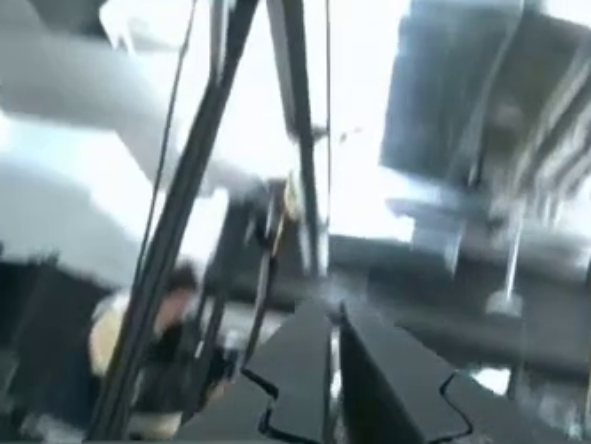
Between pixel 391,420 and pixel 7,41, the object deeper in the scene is pixel 7,41.
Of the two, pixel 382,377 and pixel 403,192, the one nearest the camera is pixel 382,377.
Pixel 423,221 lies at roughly 4.4m from the camera.
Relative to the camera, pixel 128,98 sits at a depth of 4.1m.
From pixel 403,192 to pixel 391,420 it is 4.2m.
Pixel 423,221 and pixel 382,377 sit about 4.4m from each other.
